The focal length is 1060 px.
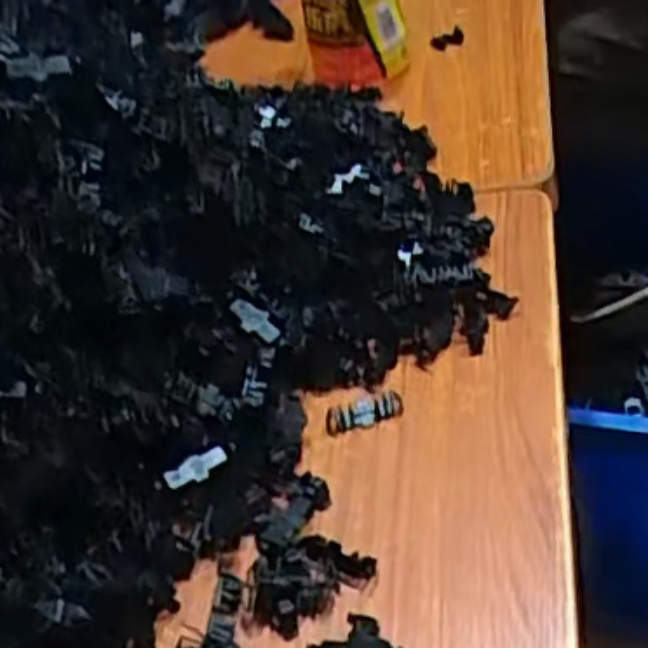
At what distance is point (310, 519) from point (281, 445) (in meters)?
0.044

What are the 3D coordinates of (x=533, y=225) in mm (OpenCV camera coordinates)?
(113, -53, 562)

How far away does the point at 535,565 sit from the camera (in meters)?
0.387

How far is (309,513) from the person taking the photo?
431 millimetres

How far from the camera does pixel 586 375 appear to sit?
1.188 metres

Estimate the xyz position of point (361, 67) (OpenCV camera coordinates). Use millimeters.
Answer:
(26, -173, 716)

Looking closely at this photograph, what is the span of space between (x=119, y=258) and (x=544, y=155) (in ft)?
0.918

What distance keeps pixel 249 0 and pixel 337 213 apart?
0.392 meters

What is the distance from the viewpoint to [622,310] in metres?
1.117

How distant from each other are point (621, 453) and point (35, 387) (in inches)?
22.19

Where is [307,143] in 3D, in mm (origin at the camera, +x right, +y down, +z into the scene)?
(-9, -102, 601)

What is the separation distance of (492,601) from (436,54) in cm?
47.5

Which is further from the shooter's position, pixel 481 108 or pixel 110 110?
pixel 481 108

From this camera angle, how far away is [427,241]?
53.6cm

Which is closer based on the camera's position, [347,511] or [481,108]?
[347,511]

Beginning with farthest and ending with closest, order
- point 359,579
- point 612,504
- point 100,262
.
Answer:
point 612,504 → point 100,262 → point 359,579

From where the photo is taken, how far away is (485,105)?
662 millimetres

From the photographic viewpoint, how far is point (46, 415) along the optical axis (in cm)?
42.2

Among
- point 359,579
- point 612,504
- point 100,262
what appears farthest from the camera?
point 612,504

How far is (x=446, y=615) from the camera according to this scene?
1.251ft

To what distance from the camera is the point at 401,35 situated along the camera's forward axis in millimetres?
718

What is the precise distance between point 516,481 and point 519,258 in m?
0.144
